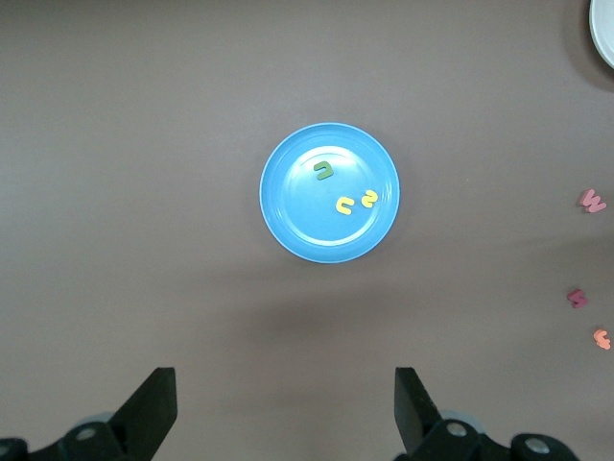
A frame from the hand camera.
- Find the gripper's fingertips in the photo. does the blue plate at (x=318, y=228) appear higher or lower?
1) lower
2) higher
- 2) higher
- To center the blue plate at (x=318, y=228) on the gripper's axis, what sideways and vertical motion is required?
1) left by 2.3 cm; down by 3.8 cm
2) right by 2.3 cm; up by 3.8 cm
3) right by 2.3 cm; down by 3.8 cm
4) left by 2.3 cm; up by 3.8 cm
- 2) right by 2.3 cm; up by 3.8 cm
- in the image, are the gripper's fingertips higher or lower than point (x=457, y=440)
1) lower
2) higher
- 2) higher
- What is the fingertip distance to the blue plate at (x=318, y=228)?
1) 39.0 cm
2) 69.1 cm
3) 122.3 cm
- 1) 39.0 cm
